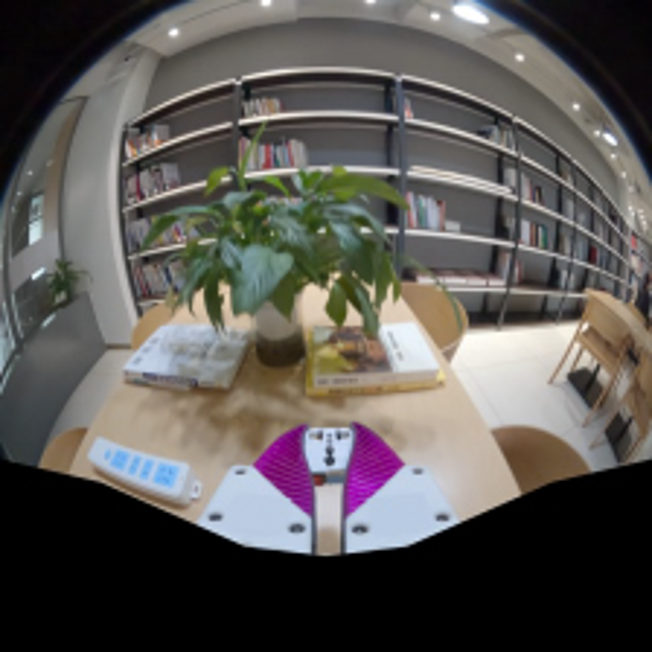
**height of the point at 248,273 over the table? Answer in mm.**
approx. 218 mm

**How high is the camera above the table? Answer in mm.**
approx. 296 mm

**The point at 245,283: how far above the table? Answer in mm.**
approx. 212 mm

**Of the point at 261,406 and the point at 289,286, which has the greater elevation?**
the point at 289,286

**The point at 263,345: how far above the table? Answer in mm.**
approx. 46 mm

